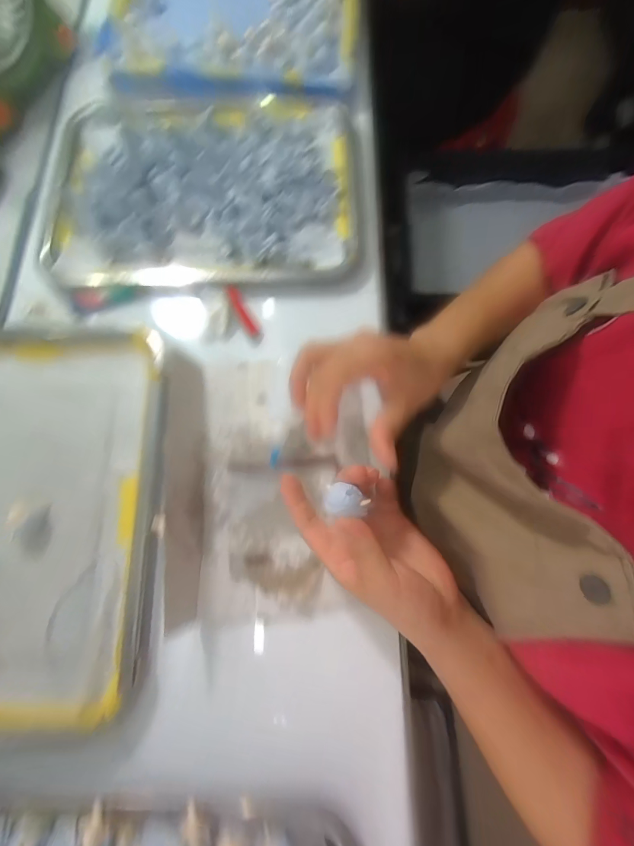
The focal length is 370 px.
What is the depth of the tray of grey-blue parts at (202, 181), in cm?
41.4
